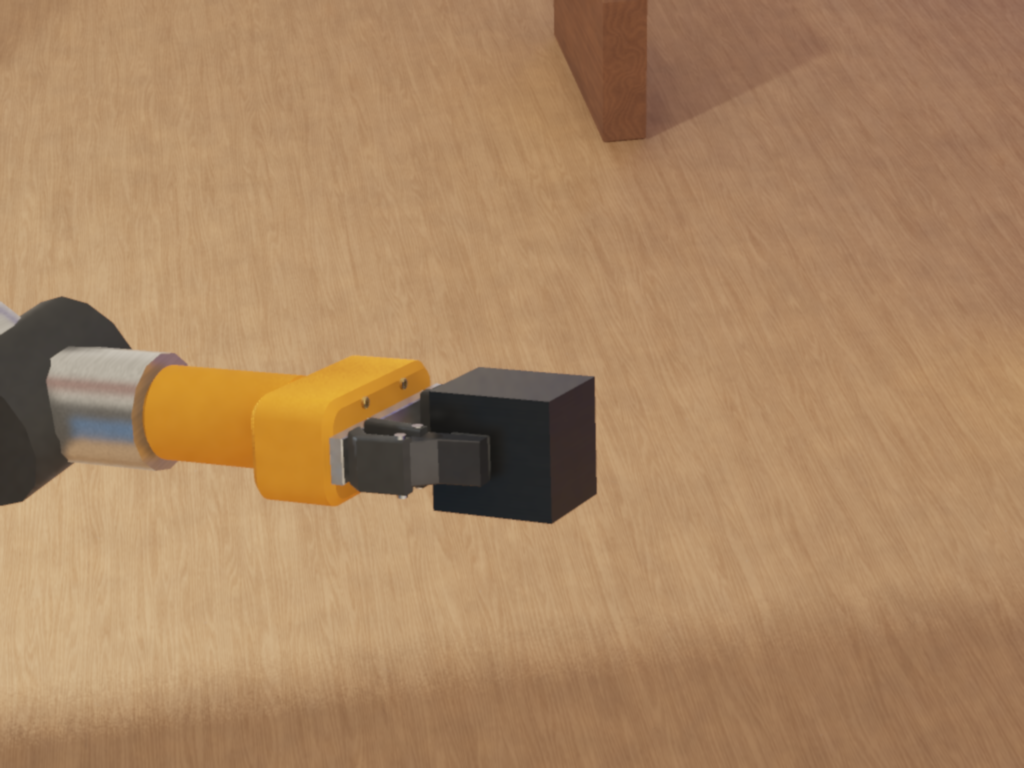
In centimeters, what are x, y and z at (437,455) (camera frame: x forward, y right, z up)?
(86.1, -2.9, -2.8)

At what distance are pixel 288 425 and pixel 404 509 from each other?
64.18 inches

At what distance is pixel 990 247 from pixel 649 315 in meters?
0.503

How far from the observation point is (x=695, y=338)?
9.217ft

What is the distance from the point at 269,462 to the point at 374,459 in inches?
1.96

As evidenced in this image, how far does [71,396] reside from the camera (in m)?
0.942

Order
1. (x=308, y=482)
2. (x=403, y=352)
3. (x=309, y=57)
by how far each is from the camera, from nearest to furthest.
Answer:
(x=308, y=482) < (x=403, y=352) < (x=309, y=57)

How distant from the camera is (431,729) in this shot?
2.170 metres

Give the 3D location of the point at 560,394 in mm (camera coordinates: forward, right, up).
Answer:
(860, 19, -4)

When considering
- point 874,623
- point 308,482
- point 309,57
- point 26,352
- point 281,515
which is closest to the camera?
point 308,482

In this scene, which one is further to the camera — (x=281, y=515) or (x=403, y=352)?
(x=403, y=352)

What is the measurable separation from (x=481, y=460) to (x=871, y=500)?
1689mm

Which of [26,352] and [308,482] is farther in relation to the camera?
[26,352]

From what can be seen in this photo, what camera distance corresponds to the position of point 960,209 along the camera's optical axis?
3099mm

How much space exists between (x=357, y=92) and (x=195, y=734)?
1551 millimetres

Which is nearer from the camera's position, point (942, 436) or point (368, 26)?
point (942, 436)

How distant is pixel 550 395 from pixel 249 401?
0.136 meters

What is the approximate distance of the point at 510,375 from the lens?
89.3 centimetres

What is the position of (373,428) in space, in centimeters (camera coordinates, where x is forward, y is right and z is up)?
(87.6, -5.5, -1.8)

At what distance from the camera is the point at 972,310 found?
2854 millimetres

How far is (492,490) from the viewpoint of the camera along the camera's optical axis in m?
0.868

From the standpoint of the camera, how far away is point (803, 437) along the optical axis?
2605mm

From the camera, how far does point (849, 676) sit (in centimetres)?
222.5
